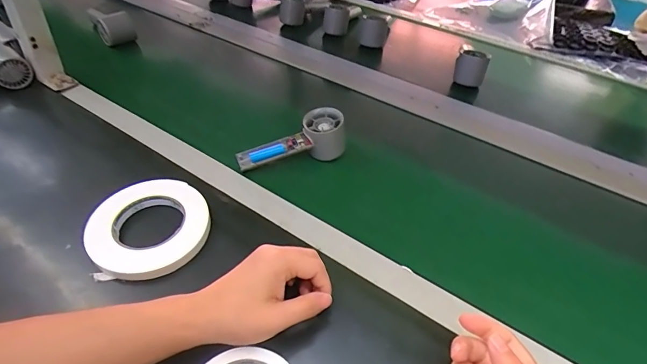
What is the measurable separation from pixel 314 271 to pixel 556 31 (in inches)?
34.03

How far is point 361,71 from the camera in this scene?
76.6 centimetres

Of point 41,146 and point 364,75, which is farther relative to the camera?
point 364,75

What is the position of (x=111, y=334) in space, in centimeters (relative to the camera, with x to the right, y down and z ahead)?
(-17.7, 12.7, 32.7)

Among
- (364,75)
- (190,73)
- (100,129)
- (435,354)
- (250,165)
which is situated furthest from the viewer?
(190,73)

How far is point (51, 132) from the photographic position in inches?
23.80

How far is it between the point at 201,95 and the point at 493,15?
808 mm

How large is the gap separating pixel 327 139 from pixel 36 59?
511 mm

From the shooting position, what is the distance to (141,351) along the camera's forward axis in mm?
330

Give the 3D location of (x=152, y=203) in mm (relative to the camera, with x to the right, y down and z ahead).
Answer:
(-211, 26, 483)

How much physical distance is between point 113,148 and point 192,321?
37.5cm

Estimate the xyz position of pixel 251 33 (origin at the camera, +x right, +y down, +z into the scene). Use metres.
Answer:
(-0.162, -0.336, 0.884)

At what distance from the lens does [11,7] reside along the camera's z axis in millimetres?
645

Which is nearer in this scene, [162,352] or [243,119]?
[162,352]

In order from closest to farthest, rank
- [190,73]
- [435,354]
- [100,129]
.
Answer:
1. [435,354]
2. [100,129]
3. [190,73]

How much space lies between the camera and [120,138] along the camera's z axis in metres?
0.605

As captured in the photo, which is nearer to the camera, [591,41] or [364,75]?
[364,75]

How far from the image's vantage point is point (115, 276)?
417 millimetres

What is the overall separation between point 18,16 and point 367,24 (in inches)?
24.11

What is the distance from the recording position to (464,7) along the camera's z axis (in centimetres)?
102.9

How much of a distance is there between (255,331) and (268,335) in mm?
13

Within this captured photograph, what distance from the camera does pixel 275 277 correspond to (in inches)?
14.06

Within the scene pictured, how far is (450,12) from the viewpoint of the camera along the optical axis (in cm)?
102.5
